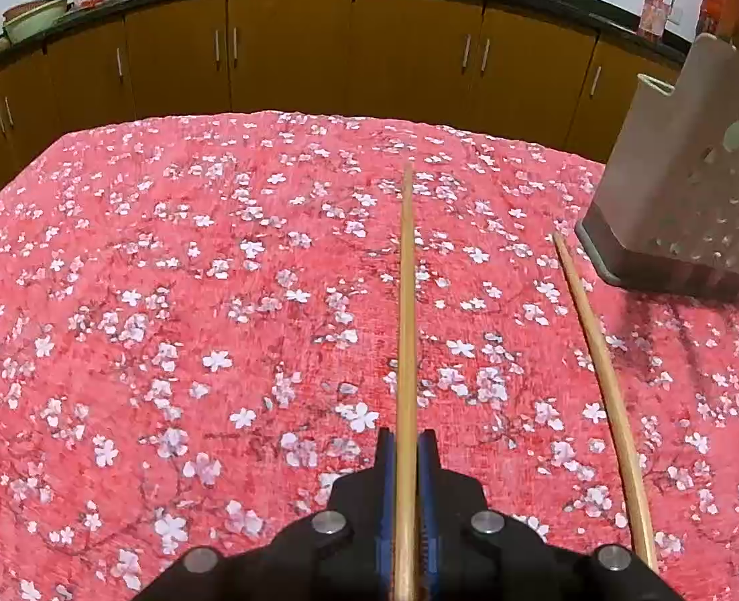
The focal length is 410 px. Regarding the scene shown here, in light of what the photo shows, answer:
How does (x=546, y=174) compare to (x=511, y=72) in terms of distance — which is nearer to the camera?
(x=546, y=174)

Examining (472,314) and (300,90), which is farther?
(300,90)

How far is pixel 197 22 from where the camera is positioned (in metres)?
1.005

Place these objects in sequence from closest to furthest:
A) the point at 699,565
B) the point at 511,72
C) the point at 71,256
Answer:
the point at 699,565
the point at 71,256
the point at 511,72

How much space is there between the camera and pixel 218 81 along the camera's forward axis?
3.820 feet

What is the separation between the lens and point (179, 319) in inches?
6.32

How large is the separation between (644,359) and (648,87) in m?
0.136

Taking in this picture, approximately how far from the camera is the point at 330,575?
2.32 inches

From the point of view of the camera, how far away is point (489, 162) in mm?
281

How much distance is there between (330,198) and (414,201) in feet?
0.158

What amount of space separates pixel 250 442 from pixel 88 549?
0.071m

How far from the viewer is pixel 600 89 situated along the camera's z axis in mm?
1110

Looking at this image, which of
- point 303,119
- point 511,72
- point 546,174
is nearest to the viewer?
point 546,174

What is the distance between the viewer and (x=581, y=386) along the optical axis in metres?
0.150

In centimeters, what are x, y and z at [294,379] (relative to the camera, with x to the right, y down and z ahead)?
(-2.7, 2.8, 14.4)

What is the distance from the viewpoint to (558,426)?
0.448 ft

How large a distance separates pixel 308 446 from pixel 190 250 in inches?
4.75

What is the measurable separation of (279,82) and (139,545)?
1356 millimetres

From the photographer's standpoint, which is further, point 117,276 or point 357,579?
point 117,276

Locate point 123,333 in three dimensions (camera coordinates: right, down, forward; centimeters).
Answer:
(-10.6, 1.1, 15.4)

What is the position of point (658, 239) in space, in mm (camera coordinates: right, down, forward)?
(150, -36, 177)

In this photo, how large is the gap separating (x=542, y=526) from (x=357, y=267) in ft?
0.436

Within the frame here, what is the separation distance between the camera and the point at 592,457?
12.7cm
